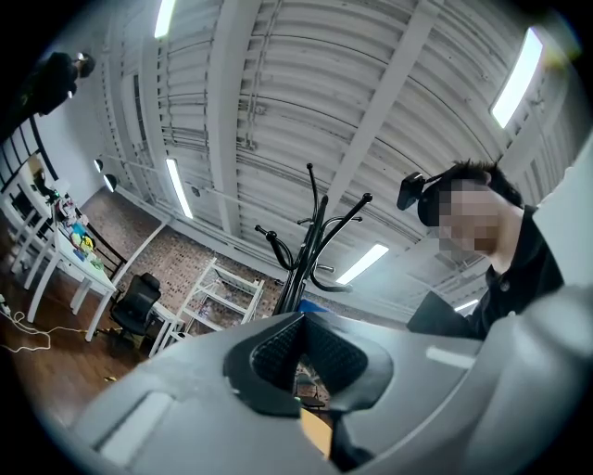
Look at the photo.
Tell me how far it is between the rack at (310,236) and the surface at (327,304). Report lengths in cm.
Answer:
roughly 305.8 centimetres
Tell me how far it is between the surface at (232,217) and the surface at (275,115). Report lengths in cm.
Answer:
roughly 192.4 centimetres
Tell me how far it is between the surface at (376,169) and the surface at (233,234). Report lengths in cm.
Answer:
roughly 287.8 centimetres
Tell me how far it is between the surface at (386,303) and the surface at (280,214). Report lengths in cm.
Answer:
roughly 322.2 centimetres
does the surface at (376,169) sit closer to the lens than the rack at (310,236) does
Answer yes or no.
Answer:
No.
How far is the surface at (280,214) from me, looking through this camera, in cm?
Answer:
I'd say 246.3 centimetres.
